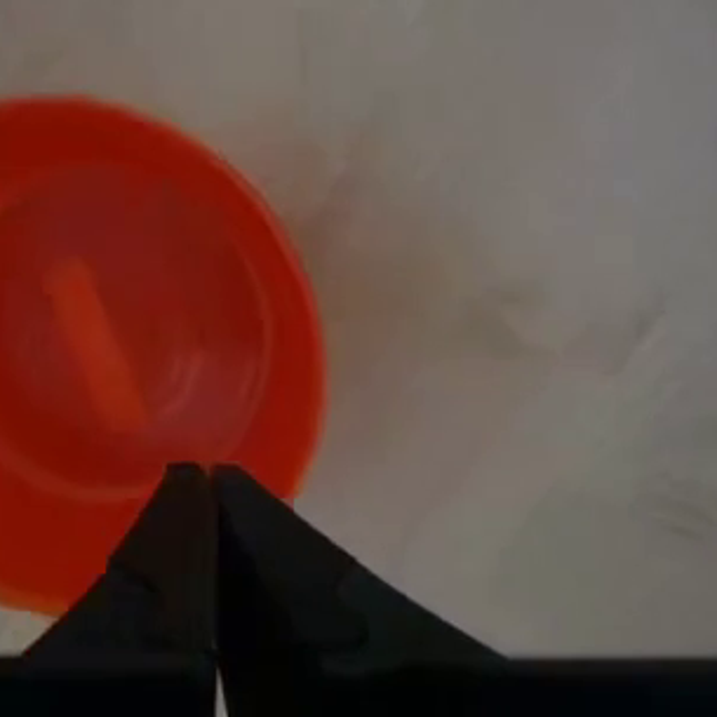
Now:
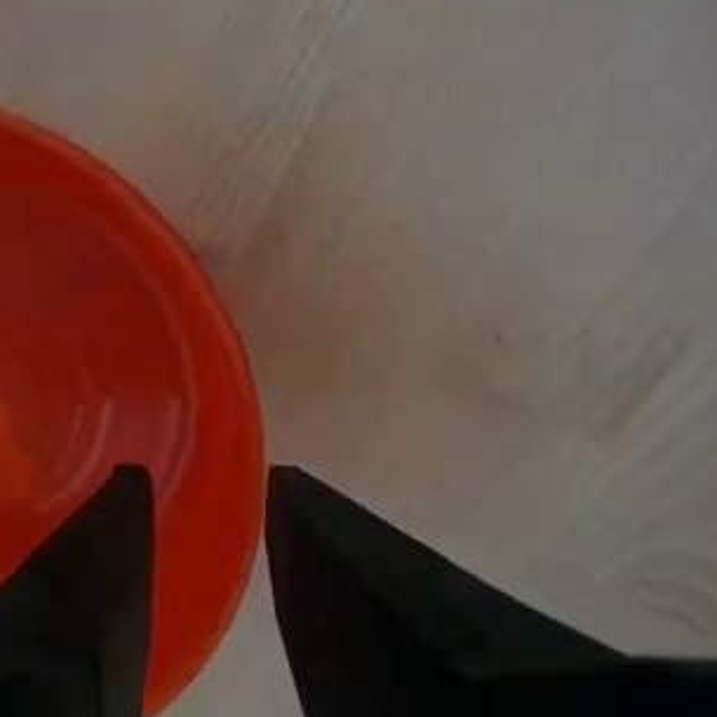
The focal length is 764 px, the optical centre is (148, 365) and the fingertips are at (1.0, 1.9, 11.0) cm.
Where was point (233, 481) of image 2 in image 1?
[302, 411]
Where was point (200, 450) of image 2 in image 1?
[273, 391]
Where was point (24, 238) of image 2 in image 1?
[144, 212]
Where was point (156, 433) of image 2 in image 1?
[237, 379]
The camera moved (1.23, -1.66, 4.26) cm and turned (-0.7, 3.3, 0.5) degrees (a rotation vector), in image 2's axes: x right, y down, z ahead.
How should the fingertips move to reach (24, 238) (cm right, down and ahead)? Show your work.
Match in image 1: (144, 212)
Lens distortion: small
With the camera's turn undone = (144, 212) rotated by (0.7, -3.3, -0.5) degrees = (98, 202)
Disparity in x = 98 - 24 = 74 px
Pixels from centre = 98 - 148 = -50 px
Depth = (focal length × move right - pixels from centre × move ahead) / disparity = (764 × 1.23 - (-50) × 4.26) / 74 = (939.72 - (-213)) / 74 = 1152.72 / 74 = 15.6 cm
Right of the camera = (x - centre x) × depth / focal length = (24 - 148) × 15.6 / 764 = -2.5 cm
Down from the camera = (y - centre y) × depth / focal length = (238 - 365) × 15.6 / 764 = -2.6 cm
Offset = (right, down, depth) - fingertips = (-2.5, -2.6, 15.6) - (1.0, 1.9, 11.0) = (-3.5, -4.5, 4.6) cm
Between the fingers? no
